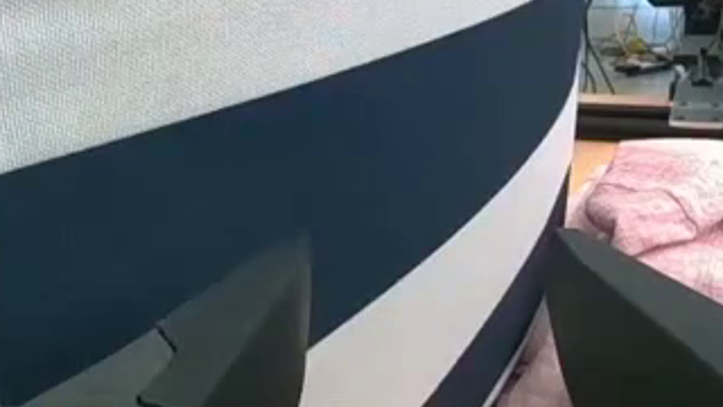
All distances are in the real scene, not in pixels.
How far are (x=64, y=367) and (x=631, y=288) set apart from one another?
80mm

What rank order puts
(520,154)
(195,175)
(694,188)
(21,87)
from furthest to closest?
(694,188) → (520,154) → (195,175) → (21,87)

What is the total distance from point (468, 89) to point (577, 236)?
95 millimetres

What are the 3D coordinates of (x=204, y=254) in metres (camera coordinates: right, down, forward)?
(-0.026, 0.008, 0.125)

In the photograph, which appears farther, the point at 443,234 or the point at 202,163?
the point at 443,234

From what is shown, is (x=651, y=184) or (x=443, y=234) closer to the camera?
(x=443, y=234)

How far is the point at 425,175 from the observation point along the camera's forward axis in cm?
18.6

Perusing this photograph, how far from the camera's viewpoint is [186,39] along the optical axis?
0.342ft

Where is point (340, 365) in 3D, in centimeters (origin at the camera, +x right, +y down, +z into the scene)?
(-0.5, 3.8, 17.9)

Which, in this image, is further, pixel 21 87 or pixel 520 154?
pixel 520 154

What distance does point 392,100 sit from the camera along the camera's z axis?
6.19 inches

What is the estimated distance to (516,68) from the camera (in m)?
0.217

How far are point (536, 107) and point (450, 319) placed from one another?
7.9cm

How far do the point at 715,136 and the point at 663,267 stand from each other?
1.320ft

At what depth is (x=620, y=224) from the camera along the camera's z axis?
14.78 inches

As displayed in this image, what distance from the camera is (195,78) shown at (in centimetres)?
10.8

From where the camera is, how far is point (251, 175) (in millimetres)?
127

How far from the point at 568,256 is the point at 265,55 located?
0.057m

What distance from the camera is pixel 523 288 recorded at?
0.337 meters

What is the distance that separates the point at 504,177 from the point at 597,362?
0.159 metres

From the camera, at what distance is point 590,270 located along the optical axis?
9.0 cm

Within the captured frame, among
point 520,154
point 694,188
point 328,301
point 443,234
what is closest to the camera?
point 328,301

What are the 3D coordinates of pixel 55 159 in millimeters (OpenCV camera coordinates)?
(-40, -6, 95)
